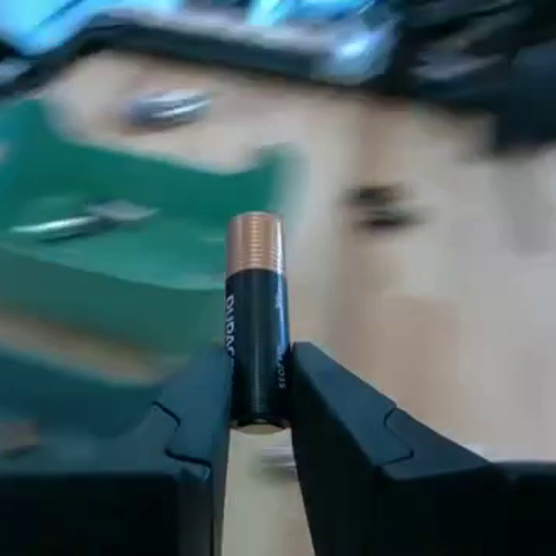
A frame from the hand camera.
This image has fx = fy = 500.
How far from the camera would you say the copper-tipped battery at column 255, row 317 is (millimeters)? 100 mm.
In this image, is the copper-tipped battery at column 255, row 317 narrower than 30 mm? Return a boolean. True
